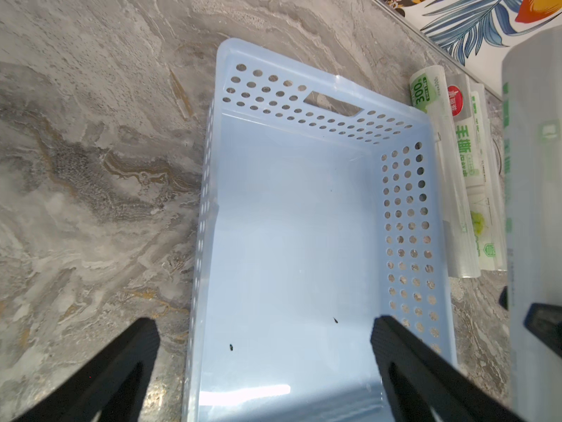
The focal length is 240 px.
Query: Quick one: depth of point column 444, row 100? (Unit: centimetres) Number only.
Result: 37.2
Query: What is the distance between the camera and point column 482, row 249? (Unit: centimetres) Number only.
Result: 37.2
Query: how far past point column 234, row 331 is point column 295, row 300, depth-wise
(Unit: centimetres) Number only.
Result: 3.4
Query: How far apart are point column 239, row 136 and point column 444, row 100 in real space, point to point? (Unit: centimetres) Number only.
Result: 33.1
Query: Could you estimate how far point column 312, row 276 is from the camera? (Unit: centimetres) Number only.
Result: 27.3
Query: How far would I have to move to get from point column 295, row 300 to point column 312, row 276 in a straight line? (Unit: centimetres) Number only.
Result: 3.1
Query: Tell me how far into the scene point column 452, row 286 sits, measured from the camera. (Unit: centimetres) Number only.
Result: 39.8
